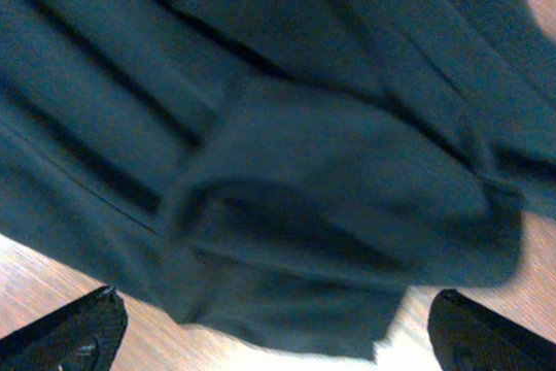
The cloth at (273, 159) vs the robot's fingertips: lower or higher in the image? higher
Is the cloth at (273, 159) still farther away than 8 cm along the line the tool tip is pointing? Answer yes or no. yes
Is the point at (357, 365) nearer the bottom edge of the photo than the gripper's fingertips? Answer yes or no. yes
